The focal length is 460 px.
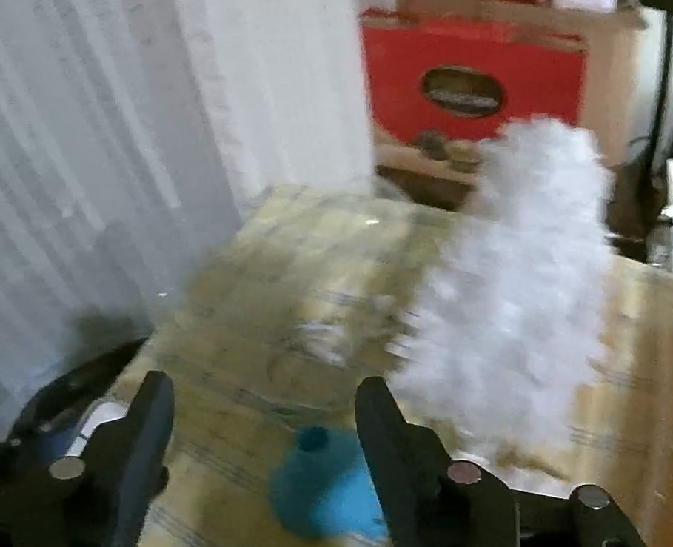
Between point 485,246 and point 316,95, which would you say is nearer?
point 485,246

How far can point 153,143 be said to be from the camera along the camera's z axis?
0.37m

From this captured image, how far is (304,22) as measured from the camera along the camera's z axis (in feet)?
1.31

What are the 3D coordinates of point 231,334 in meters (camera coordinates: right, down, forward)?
(-0.074, 0.044, 0.315)

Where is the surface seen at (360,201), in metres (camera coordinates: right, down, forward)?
(0.022, -0.062, 0.393)

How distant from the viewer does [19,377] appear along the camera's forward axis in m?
0.43

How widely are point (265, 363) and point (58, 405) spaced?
369 mm

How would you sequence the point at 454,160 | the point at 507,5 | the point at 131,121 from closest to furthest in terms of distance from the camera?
the point at 131,121 → the point at 507,5 → the point at 454,160

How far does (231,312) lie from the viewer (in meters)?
0.33

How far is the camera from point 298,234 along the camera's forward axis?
0.38 m

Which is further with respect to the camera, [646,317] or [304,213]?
[304,213]

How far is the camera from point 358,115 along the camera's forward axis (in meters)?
0.52

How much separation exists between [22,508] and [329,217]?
1.128 feet

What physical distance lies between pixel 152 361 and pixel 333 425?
0.14 metres

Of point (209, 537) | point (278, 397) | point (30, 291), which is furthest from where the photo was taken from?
point (30, 291)

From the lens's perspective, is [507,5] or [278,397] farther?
[507,5]

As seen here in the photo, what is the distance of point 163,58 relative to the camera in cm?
31.1

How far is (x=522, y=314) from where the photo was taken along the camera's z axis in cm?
17.0

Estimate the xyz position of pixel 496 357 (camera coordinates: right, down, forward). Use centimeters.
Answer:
(6.2, 3.2, 16.7)

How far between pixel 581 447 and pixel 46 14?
47.0 centimetres

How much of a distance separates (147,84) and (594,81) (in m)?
0.56

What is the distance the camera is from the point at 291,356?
0.978 feet

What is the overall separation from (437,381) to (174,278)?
40.3cm
